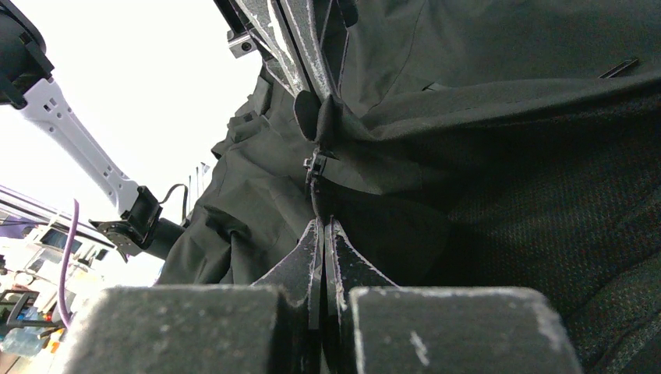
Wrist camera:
Who's farther from the camera here, the spot at (539, 149) or the spot at (36, 121)?
(a) the spot at (36, 121) (b) the spot at (539, 149)
Answer: (a)
Who's farther from the camera here, the spot at (217, 37) or the spot at (622, 65)?
(a) the spot at (217, 37) (b) the spot at (622, 65)
Answer: (a)
Who's farther from the camera here, the spot at (422, 166) or the spot at (211, 241)?
(a) the spot at (211, 241) (b) the spot at (422, 166)
Answer: (a)
Is the spot at (449, 225) less than 4 in out from the lens?
(a) No (b) Yes
Answer: (a)
The spot at (449, 225) to the spot at (622, 65), how far?
(a) 6 in (b) 13 in
Answer: (a)
What's the straight distance from the spot at (539, 149) over to the spot at (211, 241)?
(a) 61 in (b) 7 in (c) 14 in (d) 29 in
Answer: (c)
